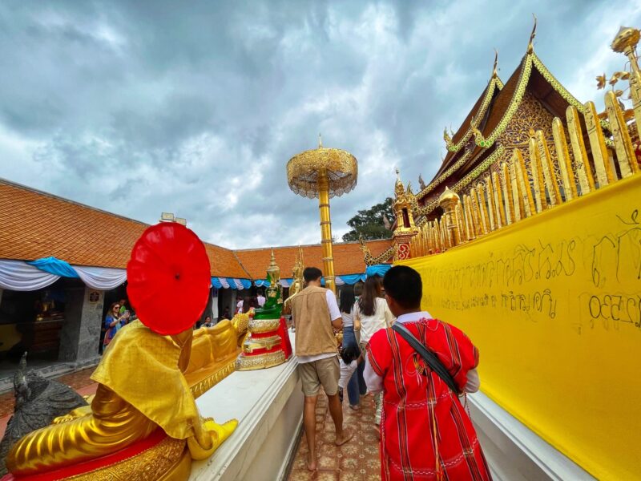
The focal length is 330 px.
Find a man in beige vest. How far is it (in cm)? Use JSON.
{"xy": [317, 355], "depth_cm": 276.6}
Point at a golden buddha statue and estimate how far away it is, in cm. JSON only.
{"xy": [295, 280], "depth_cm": 385.2}
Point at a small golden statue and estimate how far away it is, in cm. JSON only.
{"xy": [266, 329], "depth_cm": 310.7}
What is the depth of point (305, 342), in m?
2.769
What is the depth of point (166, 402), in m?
1.535
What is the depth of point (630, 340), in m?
1.466
